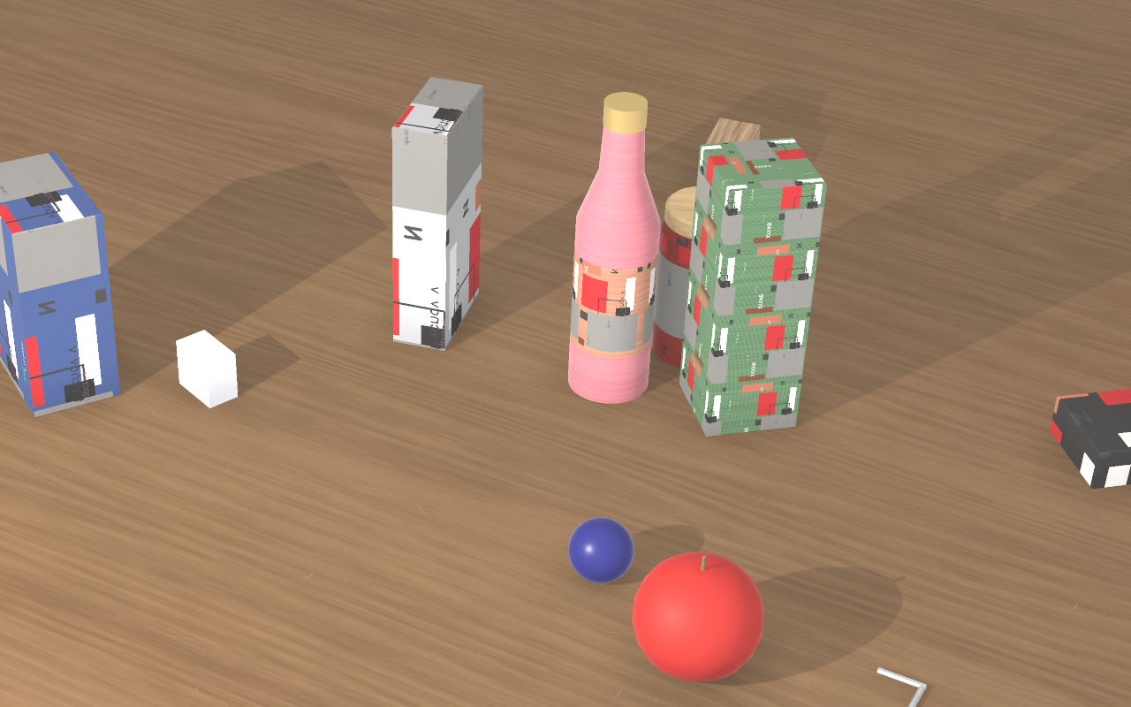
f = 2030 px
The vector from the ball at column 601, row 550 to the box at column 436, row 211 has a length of 0.31 meters.
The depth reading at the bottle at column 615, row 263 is 1.42 meters.
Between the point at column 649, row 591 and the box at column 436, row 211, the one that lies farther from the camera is the box at column 436, row 211.
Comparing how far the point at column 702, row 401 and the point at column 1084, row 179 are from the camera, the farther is the point at column 1084, row 179.
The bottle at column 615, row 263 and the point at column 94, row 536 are 0.40 meters apart.
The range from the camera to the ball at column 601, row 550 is 1.29 meters.
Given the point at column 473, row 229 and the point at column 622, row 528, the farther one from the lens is the point at column 473, row 229.
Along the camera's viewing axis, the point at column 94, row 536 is 1.34 meters out.
